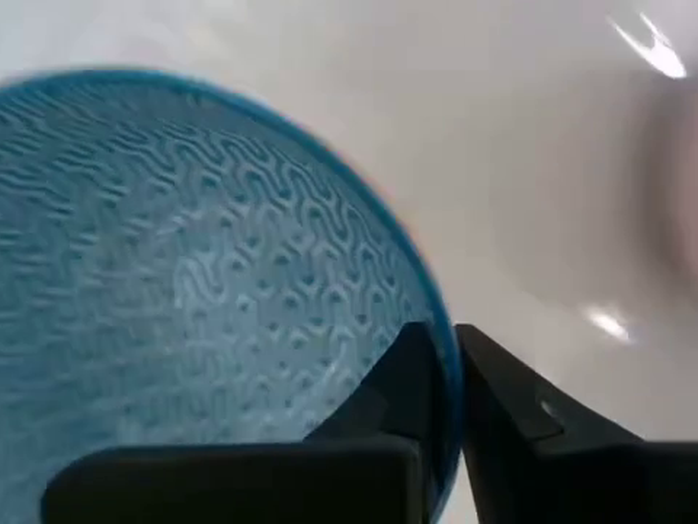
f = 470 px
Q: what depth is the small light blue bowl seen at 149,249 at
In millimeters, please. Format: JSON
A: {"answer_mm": 117}
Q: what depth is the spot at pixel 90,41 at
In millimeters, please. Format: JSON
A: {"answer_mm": 142}
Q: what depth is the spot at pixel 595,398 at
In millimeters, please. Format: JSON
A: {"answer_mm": 236}
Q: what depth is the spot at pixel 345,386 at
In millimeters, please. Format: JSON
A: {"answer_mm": 113}
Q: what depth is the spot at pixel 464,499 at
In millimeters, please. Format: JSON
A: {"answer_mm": 206}
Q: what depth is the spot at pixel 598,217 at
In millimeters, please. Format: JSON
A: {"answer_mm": 228}
